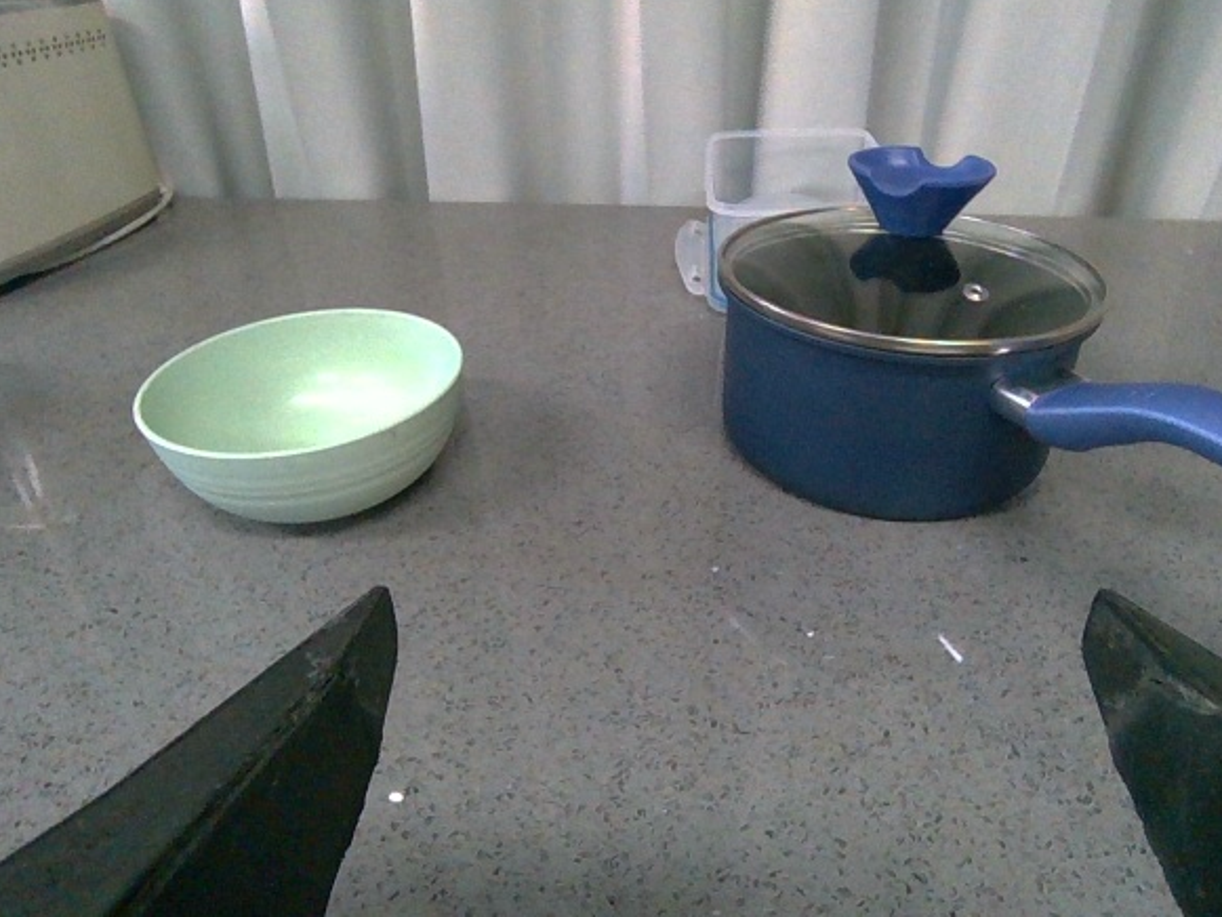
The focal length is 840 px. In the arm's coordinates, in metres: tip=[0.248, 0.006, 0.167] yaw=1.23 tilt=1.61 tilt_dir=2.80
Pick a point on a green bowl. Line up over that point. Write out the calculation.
Green bowl: at (297, 417)
Where the gripper would land: below the image
Gap right in the image ≈ -0.193 m
Gap up in the image ≈ 0.295 m
Image right, in the arm's axes = (cos(yaw), sin(yaw)) = (cos(1.23), sin(1.23)) = (0.334, 0.942)
Image up, in the arm's axes = (-sin(yaw), cos(yaw)) = (-0.942, 0.334)
Move = gap right × image right + gap up × image up = -0.193 × (0.334, 0.942) + 0.295 × (-0.942, 0.334) = (-0.342, -0.083) m
Target = tip + move = (0.248, 0.006) + (-0.342, -0.083) = (-0.094, -0.077) m
Distance to move = √((-0.342)² + (-0.083)²) = 0.352 m
Already lined up (within 0.02 m)? 0.352 ≥ 0.02, so no
